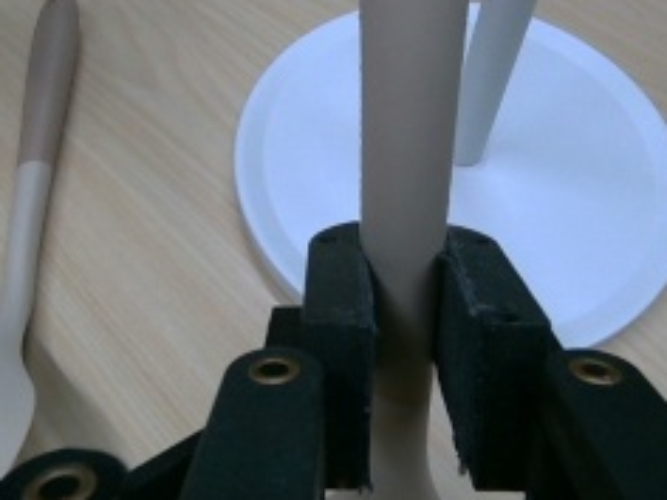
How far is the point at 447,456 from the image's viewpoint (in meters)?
0.230

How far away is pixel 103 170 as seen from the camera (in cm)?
28.4

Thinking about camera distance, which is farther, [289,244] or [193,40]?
[193,40]

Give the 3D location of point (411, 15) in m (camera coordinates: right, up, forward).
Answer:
(0.009, 0.028, 0.074)

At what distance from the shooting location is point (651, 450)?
57 mm

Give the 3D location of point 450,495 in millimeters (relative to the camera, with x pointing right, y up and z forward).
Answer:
(42, -88, 222)

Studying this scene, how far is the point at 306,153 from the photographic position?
0.281 metres

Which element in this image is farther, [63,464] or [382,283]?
[382,283]

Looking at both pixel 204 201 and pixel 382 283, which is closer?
pixel 382 283

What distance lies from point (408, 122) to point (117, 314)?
0.651 feet

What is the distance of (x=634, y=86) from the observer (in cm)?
30.6

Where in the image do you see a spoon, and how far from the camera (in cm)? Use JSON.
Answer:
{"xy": [411, 80], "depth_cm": 7.8}

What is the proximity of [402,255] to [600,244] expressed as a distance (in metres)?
0.197

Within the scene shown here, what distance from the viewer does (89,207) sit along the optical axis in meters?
0.274

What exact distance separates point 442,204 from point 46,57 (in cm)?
27.3

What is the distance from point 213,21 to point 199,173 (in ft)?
0.342

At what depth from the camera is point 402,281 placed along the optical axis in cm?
9.4

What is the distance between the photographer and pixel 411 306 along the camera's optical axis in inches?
3.77
